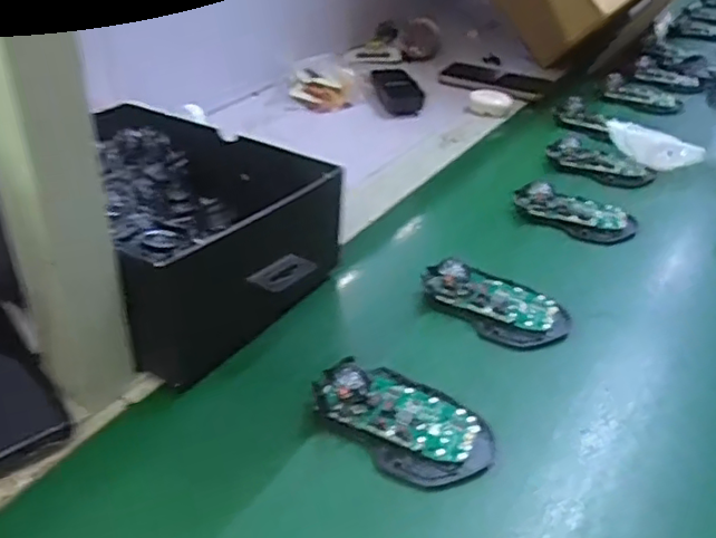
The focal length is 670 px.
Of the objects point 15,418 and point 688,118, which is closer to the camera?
point 15,418

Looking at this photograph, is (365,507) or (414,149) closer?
(365,507)

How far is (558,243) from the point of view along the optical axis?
0.638 meters

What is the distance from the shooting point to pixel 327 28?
125.8cm

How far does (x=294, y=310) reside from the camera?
521 mm

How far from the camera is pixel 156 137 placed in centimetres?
60.9

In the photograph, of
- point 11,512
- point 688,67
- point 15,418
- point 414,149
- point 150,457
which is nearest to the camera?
point 11,512

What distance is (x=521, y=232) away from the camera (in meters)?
0.658

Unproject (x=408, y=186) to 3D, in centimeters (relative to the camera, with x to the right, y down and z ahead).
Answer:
(5.4, -8.7, 71.8)

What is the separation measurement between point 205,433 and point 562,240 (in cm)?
38.9

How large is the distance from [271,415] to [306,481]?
0.173 ft

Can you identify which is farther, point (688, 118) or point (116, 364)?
point (688, 118)

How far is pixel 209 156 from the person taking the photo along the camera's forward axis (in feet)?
2.016

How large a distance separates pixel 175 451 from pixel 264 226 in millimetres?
185

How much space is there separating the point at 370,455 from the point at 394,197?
34.2cm

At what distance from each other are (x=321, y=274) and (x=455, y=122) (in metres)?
0.406

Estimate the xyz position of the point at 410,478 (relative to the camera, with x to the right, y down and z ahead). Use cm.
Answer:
(3.1, 12.2, 39.4)

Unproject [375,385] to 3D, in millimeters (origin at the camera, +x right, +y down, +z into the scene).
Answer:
(11, 77, 442)

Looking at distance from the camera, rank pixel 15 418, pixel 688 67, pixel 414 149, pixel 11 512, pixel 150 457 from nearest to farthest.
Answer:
1. pixel 11 512
2. pixel 150 457
3. pixel 15 418
4. pixel 414 149
5. pixel 688 67

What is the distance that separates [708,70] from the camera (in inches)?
45.68

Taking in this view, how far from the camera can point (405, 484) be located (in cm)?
39.1

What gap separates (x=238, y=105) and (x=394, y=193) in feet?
1.086

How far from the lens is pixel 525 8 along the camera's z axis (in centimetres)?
108.4
